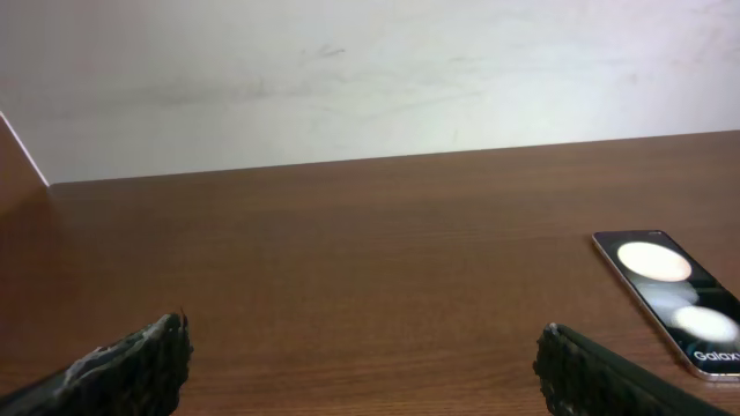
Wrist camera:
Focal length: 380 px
Operator: Is the phone to your left, gripper-wise?
Robot: no
Operator: How far should I advance the hand so its fingertips are level with the phone? I need it in cm. Tell me briefly.
Robot: Roughly 16.2cm ahead of the tips.
